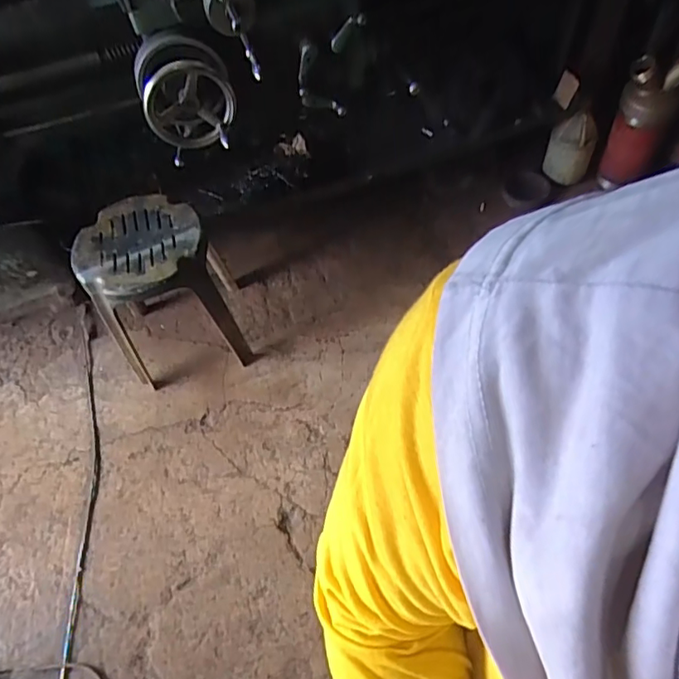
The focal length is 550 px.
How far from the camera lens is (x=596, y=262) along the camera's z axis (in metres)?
0.177

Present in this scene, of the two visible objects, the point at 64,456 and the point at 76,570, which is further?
the point at 64,456

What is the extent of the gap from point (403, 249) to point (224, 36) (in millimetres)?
814

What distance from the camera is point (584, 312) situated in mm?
170

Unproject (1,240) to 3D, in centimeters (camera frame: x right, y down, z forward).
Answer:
(-91.5, -26.6, 153.3)

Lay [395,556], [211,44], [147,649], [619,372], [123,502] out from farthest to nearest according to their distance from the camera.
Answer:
[123,502]
[147,649]
[211,44]
[395,556]
[619,372]

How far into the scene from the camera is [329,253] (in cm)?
184.9

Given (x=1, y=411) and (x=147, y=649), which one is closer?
(x=147, y=649)

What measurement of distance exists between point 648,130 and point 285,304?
1.233 meters

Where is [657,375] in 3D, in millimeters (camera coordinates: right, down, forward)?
(89, 10, 152)

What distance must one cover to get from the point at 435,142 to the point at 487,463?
1.695 m

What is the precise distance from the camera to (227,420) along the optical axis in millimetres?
1550

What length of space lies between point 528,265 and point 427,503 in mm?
101

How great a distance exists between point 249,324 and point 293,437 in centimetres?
40.0

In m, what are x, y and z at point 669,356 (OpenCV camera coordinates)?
(0.091, 0.005, 0.151)

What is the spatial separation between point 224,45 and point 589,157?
1.279m

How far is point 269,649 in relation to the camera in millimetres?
1235

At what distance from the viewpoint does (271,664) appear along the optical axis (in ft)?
3.994

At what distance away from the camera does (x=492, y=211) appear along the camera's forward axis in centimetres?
185.9

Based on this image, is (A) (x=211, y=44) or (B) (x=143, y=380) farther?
(B) (x=143, y=380)

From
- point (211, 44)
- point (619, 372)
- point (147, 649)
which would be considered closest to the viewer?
point (619, 372)

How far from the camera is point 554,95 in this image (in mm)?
1716

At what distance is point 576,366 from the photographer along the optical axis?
17.0 cm
